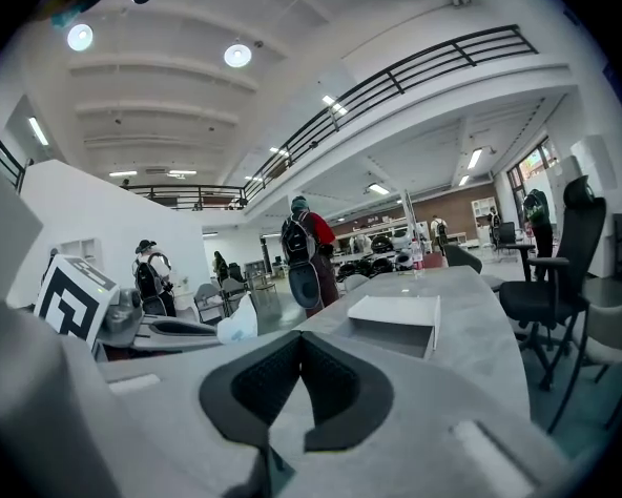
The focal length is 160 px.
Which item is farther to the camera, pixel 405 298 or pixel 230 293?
pixel 230 293

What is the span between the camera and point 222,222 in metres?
4.499

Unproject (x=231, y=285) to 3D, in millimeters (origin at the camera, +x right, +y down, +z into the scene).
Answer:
(-1611, 735, 2959)

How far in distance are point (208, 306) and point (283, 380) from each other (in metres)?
2.996

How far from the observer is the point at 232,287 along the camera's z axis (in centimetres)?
294.5

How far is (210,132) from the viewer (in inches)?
169.76

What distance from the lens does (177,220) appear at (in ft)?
7.965

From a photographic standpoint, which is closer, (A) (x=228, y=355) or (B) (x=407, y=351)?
(A) (x=228, y=355)

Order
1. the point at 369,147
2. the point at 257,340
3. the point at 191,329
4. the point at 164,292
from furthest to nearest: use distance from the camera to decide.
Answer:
the point at 369,147 > the point at 164,292 > the point at 191,329 > the point at 257,340

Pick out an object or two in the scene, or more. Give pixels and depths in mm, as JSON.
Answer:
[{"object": "box", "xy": [397, 320], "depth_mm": 342}]

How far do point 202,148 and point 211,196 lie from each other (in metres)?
2.370

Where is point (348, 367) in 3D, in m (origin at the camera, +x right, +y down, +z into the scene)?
(0.018, 0.055, 0.062)

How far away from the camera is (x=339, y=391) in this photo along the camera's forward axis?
6.2 cm

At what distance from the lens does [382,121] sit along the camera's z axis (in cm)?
185.7

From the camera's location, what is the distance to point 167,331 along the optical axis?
4.96 inches

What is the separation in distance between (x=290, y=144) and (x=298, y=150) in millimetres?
408

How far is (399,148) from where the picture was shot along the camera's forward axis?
2.599 metres

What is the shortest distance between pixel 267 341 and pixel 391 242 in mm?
2506
